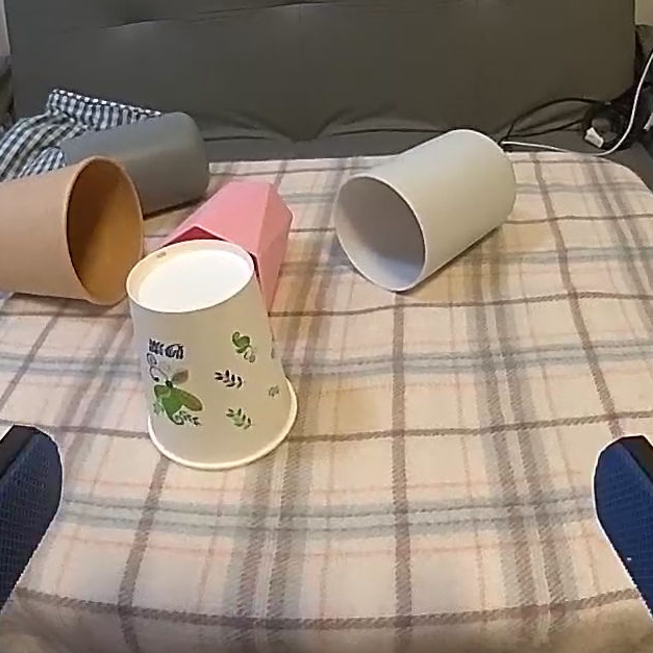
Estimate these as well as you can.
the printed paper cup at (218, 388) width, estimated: 5.5 cm.
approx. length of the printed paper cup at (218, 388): 9.8 cm.
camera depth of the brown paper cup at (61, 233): 32.6 cm.
